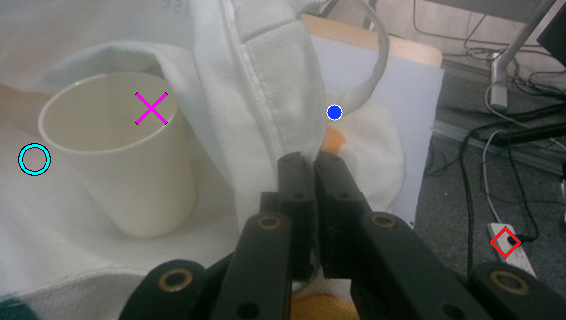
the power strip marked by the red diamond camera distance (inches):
35.9
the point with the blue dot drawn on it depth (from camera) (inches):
9.9
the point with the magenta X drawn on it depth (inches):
7.3
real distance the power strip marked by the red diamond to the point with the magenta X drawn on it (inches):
43.8
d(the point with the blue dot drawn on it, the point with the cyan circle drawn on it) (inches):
10.3
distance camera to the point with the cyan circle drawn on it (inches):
9.8
